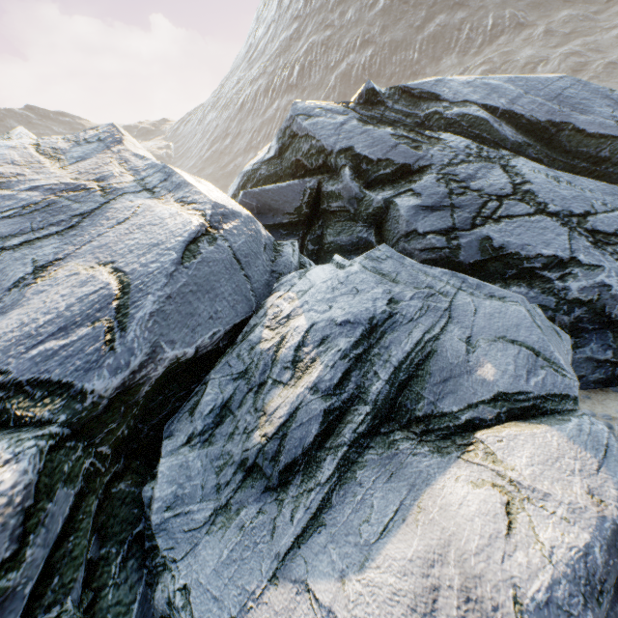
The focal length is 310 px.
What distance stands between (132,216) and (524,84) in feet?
43.7

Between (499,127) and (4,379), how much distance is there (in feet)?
43.7

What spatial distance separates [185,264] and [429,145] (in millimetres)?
8293

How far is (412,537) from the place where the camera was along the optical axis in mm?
3158

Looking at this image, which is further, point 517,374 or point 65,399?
point 517,374

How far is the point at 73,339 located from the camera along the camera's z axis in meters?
4.25

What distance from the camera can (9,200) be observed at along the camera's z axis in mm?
6574

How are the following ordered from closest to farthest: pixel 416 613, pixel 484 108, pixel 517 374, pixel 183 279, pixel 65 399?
pixel 416 613
pixel 65 399
pixel 517 374
pixel 183 279
pixel 484 108

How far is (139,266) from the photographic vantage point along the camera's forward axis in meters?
5.29

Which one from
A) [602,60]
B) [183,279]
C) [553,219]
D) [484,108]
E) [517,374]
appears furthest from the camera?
[602,60]

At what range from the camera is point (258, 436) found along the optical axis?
4.29 meters

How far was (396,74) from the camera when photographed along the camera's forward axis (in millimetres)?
62625

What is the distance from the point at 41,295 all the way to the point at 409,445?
6.12 m

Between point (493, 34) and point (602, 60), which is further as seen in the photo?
point (493, 34)

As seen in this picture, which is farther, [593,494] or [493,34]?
[493,34]

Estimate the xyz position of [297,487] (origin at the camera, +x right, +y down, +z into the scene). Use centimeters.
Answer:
(-14, 223, 388)

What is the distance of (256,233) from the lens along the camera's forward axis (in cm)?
714

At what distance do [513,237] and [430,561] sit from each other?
7.01 meters

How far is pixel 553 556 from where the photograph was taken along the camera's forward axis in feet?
8.98

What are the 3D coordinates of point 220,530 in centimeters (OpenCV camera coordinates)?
(-110, 277, 386)

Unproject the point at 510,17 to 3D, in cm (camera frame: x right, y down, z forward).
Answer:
(3665, -5300, 5625)

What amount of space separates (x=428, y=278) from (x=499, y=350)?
187 cm

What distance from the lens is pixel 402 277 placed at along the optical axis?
6.09 m
